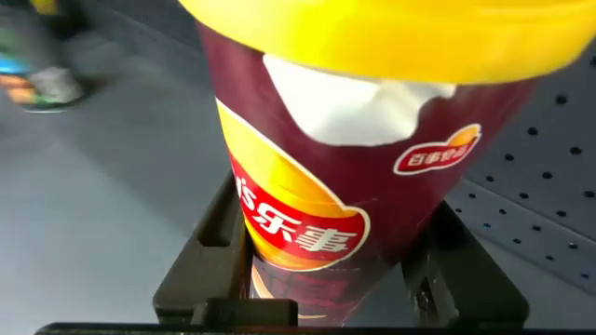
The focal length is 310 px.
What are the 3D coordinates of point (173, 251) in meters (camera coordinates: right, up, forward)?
(-0.102, -0.066, 0.247)

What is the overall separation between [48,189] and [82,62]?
0.210 metres

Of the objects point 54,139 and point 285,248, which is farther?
point 54,139

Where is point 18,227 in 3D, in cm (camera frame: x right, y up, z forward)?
(-23.1, -4.7, 25.1)

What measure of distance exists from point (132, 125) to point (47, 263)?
16.0 cm

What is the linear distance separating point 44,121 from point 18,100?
2.9 cm

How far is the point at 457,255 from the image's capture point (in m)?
0.082

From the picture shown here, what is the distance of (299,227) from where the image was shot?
6.9cm

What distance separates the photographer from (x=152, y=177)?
0.963ft

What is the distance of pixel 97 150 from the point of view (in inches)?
12.24

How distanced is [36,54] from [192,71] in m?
0.149

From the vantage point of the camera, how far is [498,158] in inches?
9.01

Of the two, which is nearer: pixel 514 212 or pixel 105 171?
pixel 514 212

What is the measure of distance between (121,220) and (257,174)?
0.823ft

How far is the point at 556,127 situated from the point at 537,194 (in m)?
0.056

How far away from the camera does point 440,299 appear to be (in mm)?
77

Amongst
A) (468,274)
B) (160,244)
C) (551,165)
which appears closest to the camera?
(468,274)

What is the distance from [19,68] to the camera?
29.2 cm

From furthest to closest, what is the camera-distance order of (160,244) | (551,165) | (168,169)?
(168,169) > (160,244) > (551,165)

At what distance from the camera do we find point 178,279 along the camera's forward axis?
75 mm

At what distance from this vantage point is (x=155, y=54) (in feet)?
1.336

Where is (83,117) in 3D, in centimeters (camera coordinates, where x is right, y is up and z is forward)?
(-24.2, 5.8, 33.9)

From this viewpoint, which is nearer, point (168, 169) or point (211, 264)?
point (211, 264)
